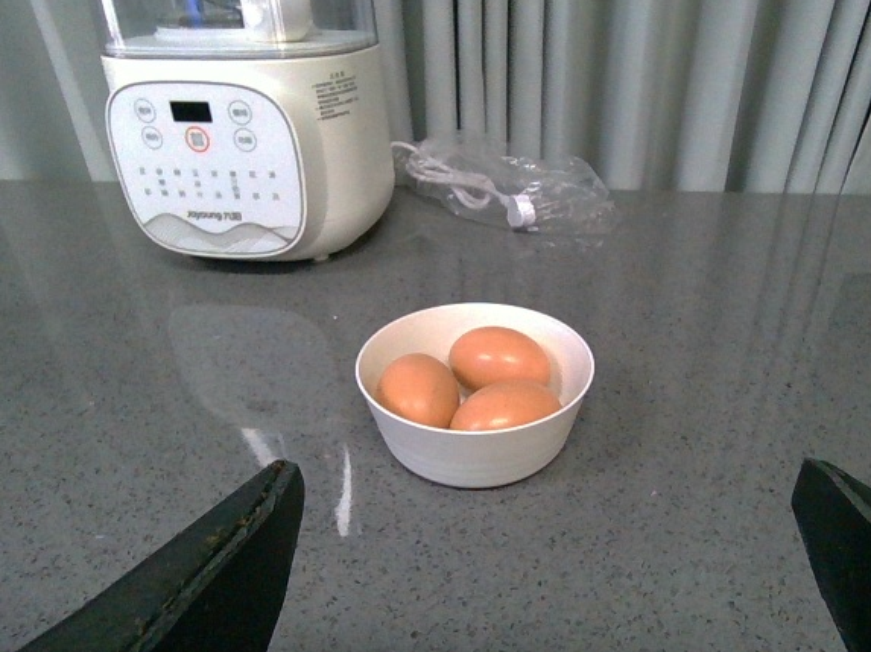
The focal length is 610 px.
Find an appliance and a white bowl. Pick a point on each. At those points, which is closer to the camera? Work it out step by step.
Appliance: pixel (248, 122), depth ≈ 43.1 cm
White bowl: pixel (481, 459), depth ≈ 26.8 cm
Depths: 26.8 < 43.1
Closer to the camera: white bowl
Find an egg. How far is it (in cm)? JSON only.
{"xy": [417, 388], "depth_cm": 29.2}
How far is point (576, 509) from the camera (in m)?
0.280
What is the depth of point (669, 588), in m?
0.243
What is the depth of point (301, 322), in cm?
43.3
